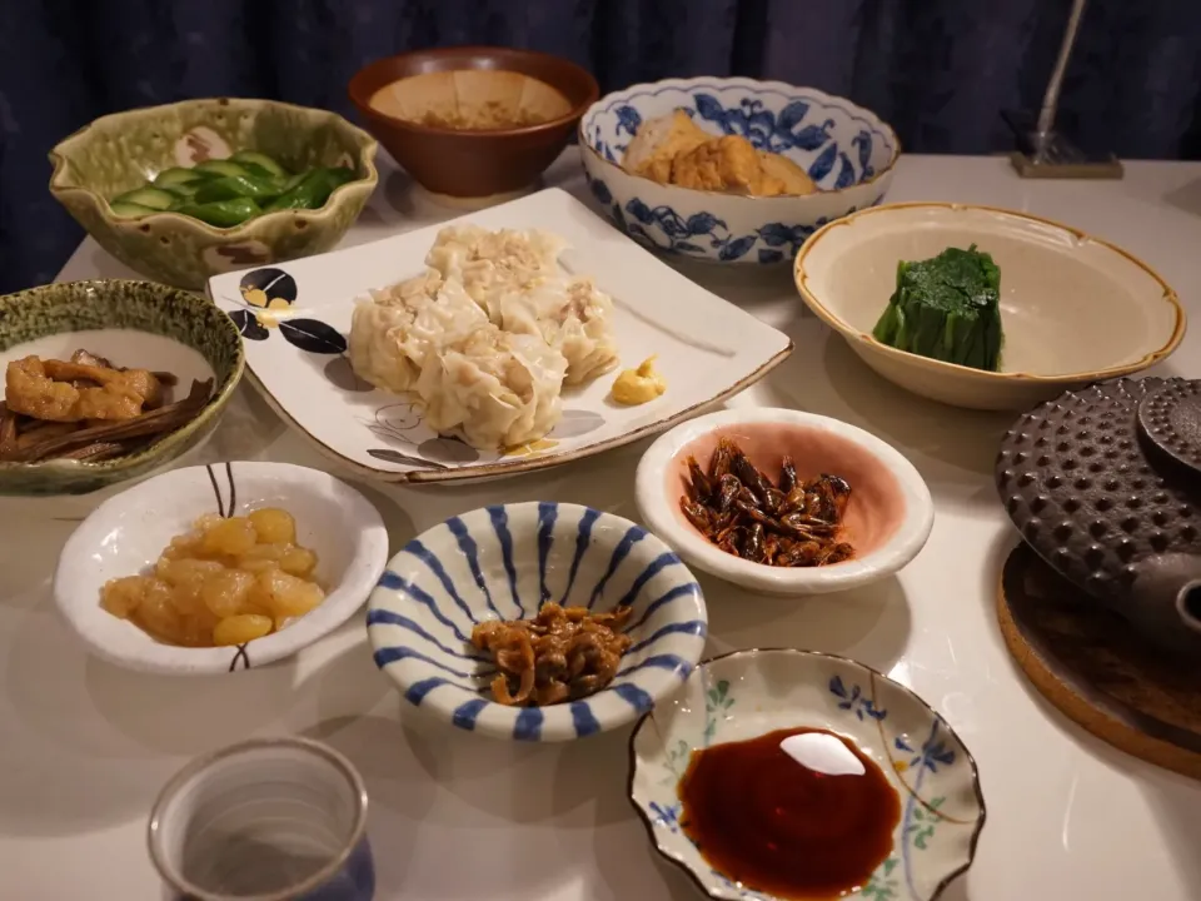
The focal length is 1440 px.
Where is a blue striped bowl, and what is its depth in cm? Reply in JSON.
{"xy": [517, 590], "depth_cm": 49.4}
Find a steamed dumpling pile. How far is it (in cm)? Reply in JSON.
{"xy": [487, 335], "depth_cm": 56.3}
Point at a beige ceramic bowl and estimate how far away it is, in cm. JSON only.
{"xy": [1038, 300], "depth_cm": 64.5}
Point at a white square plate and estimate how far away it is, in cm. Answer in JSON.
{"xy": [589, 414], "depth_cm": 57.2}
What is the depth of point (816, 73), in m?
0.85
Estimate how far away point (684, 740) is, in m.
0.45
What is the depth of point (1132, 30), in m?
0.87
